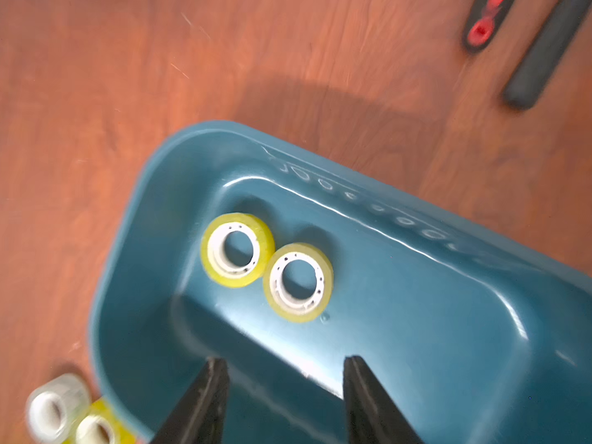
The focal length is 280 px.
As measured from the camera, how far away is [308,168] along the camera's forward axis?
137 mm

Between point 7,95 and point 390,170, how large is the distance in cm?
35.0

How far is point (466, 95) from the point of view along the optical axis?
174 mm

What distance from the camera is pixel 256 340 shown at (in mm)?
200

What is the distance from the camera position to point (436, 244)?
0.549 ft

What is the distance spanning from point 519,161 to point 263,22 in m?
0.191

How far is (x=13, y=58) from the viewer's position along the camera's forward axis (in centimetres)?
25.1

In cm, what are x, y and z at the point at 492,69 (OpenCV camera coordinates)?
(12.0, -8.7, 17.1)

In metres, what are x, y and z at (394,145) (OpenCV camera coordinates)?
(0.064, -0.047, 0.183)

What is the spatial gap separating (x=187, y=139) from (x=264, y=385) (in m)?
0.162

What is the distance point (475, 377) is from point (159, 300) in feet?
0.691

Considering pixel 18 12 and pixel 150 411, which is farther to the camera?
pixel 18 12

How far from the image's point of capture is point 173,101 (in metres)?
0.217

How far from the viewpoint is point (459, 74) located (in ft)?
0.572

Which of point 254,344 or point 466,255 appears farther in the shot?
point 254,344

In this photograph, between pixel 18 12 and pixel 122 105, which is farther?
pixel 18 12

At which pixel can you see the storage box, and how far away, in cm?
(126, 239), 15.6 cm

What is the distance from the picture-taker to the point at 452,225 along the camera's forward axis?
11.6 cm
